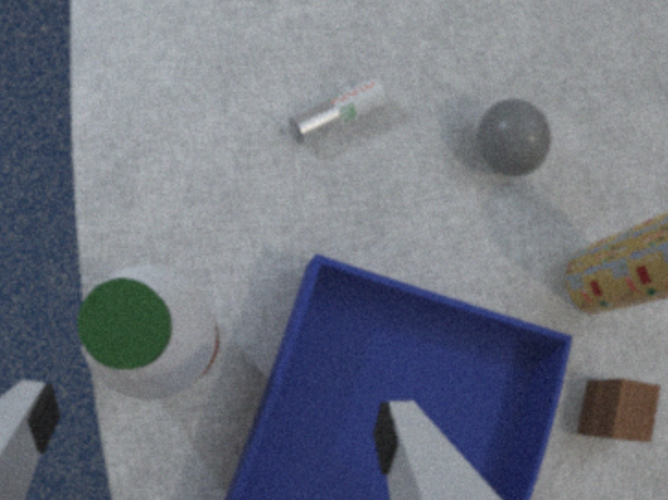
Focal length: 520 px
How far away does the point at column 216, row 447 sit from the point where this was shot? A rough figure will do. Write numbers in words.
thirty centimetres

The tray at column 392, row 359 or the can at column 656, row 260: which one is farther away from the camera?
the tray

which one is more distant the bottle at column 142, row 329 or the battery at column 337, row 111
the battery

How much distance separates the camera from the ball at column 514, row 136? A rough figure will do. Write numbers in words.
thirty-three centimetres

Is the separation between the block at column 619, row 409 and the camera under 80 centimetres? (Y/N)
Y

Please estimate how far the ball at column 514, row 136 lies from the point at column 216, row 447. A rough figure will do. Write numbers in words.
twenty-eight centimetres

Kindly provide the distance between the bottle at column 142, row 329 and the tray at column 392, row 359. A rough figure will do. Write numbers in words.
twenty-one centimetres

